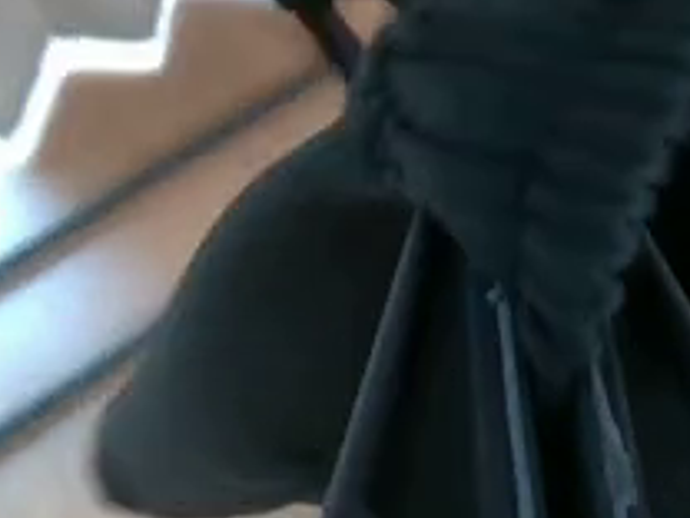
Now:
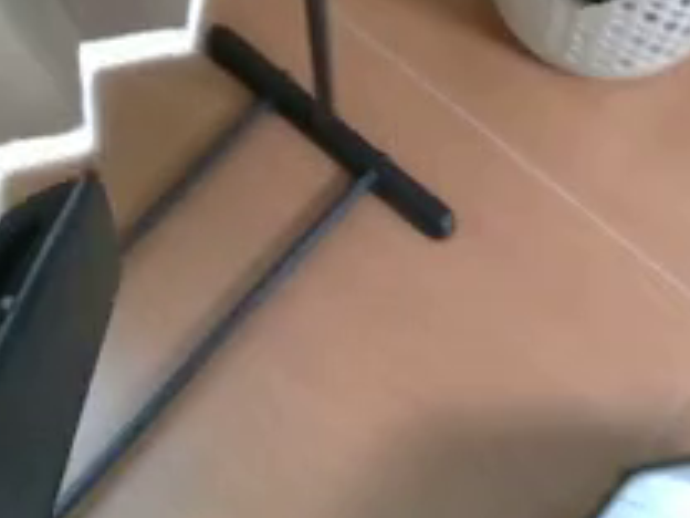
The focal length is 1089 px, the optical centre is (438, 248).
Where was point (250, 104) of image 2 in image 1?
[322, 65]
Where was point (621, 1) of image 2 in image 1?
out of view
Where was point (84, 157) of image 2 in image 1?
[149, 75]
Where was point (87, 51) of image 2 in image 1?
out of view
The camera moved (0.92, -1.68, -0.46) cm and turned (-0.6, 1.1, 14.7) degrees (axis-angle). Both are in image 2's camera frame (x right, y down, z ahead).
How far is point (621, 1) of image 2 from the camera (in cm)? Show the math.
Same point in image 1: out of view, so can't triangulate
Depth ≈ 119.4 cm
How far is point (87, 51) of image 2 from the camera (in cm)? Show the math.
Same point in image 1: out of view, so can't triangulate
Depth ≈ 135.5 cm
